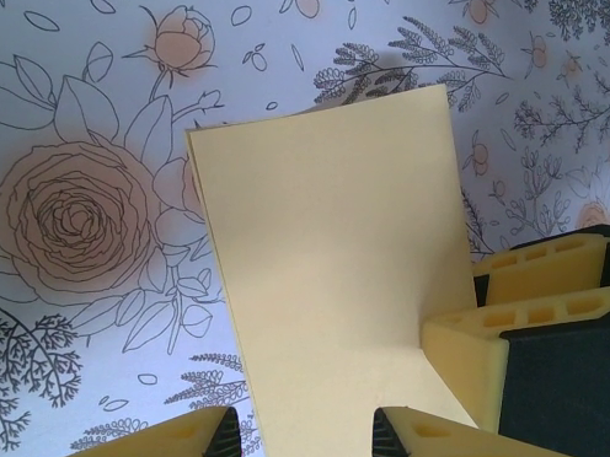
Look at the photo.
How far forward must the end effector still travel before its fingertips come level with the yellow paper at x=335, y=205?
80 mm.
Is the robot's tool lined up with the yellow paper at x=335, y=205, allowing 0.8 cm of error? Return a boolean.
False
